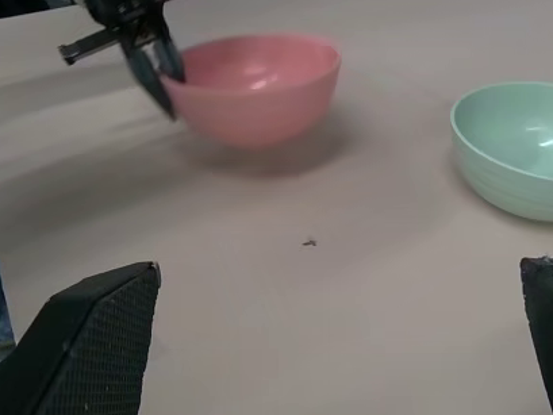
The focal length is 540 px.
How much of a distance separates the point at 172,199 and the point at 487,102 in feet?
0.807

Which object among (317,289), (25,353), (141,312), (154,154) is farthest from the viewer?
(154,154)

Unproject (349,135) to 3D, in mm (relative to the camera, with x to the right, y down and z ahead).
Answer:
(61, -60, 441)

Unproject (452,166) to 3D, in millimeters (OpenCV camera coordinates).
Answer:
(134, -31, 403)

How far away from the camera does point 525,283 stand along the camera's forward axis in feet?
0.319

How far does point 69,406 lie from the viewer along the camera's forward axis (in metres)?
0.064

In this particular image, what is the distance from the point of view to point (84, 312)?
7.2 centimetres

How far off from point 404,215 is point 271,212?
0.301 feet

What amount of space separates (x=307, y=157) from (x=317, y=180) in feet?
0.103

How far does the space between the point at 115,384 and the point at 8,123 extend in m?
0.470

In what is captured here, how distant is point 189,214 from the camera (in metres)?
0.369

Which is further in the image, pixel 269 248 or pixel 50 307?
pixel 269 248

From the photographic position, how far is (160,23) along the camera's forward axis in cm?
37.7

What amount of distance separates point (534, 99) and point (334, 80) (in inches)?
6.30

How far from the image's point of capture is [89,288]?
0.261 ft

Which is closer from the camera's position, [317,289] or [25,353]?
[25,353]

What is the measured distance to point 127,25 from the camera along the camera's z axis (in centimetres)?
36.9

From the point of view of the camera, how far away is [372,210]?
36.7 cm

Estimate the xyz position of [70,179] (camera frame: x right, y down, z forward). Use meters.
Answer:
(-0.157, -0.022, 0.407)

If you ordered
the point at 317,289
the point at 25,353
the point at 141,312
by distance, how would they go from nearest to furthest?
the point at 25,353 → the point at 141,312 → the point at 317,289

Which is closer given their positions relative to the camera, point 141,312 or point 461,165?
point 141,312

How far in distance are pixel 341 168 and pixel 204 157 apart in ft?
0.352

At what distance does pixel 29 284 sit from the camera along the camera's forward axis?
1.073 feet
